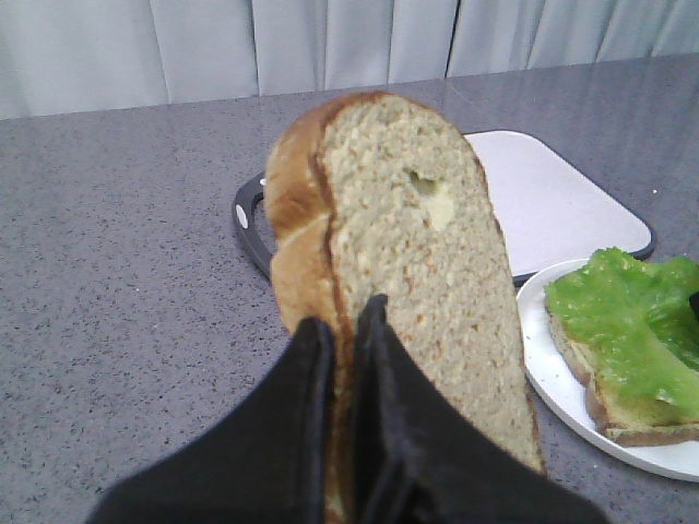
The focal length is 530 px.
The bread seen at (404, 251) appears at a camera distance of 142 mm.
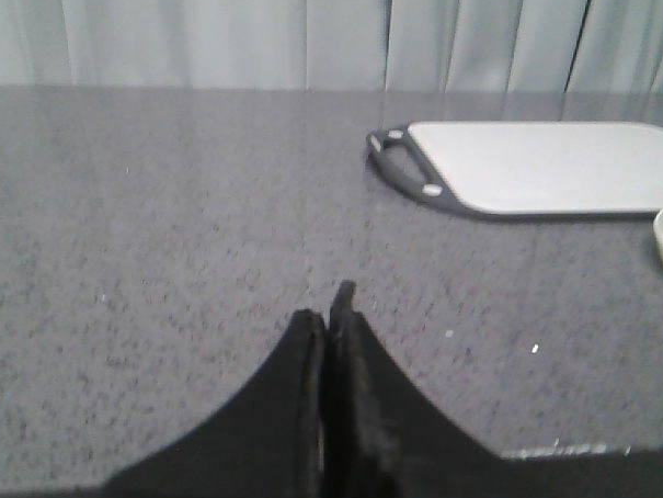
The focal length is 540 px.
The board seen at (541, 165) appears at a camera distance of 501 mm.
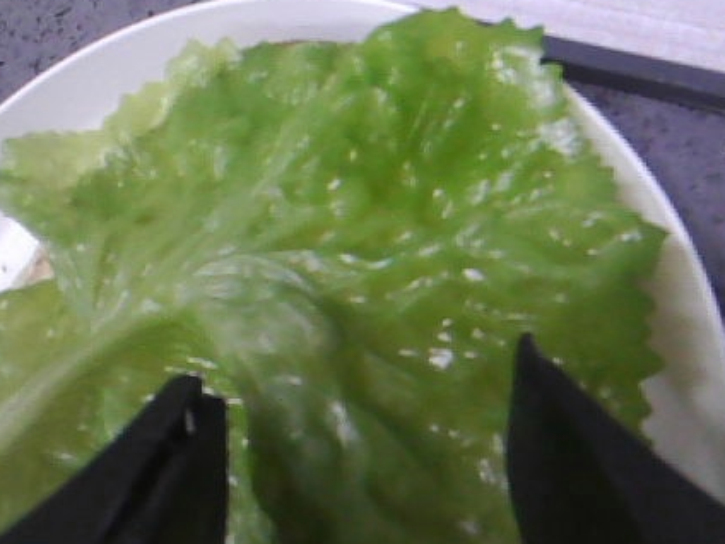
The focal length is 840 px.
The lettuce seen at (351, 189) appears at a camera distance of 152 mm.
